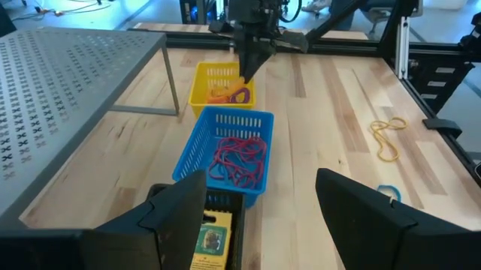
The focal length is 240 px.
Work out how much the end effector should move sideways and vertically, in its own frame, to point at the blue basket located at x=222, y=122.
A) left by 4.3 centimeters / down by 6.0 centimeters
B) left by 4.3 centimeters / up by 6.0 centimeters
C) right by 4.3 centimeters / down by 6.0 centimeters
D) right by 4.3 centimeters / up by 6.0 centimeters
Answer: A
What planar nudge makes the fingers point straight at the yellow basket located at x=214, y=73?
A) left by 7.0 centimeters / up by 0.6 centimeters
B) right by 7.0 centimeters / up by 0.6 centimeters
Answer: A
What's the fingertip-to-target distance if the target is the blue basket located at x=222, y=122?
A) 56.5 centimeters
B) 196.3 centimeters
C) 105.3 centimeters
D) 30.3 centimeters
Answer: D
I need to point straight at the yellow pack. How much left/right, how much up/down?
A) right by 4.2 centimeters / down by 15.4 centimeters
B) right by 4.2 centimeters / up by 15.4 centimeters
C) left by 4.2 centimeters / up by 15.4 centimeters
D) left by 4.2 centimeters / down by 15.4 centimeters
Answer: D
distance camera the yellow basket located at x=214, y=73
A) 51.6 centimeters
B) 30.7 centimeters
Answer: A
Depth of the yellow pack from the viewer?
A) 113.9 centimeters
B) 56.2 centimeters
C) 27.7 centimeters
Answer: C
